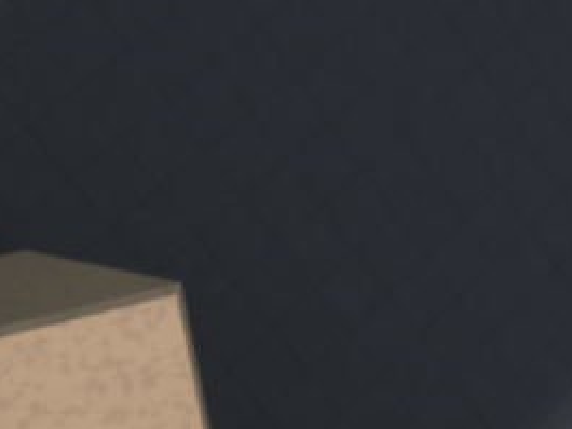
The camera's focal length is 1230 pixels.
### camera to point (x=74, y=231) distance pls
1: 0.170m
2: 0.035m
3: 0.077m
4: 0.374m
1: 0.170m

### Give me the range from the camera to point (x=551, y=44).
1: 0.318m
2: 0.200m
2: 0.200m

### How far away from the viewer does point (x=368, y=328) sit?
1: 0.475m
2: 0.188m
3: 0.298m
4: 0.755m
2: 0.188m

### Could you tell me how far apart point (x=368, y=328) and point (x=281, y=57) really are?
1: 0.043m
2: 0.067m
1: 0.043m

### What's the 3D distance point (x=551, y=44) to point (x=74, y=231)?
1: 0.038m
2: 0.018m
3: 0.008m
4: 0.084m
4: 0.084m

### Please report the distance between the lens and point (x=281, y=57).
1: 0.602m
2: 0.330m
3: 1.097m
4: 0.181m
4: 0.181m

